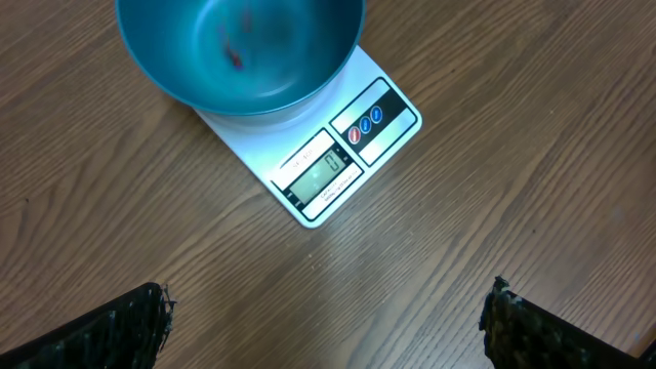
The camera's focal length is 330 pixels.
Operator: For the log: distance between the spot at pixel column 308, row 322 and the spot at pixel column 156, row 214? (in m)
Robot: Roughly 0.170 m.
Operator: For the spot at pixel column 477, row 17 and the spot at pixel column 229, row 97, whose distance to the camera is larger?
Robot: I'd go with the spot at pixel column 477, row 17.
Operator: what depth is the spot at pixel column 308, row 322 at
(in m)
Robot: Looks like 0.302 m.
Operator: Checking: how far is the spot at pixel column 467, row 149 from the spot at pixel column 251, row 209? (in m)
Robot: Around 0.219 m, point to point.
Operator: please estimate depth for the spot at pixel column 298, row 301
(in m)
Robot: Somewhere near 0.303 m.
Operator: What distance separates the spot at pixel column 477, row 17 from the spot at pixel column 298, row 301? (in m)
Robot: 0.340 m or so.
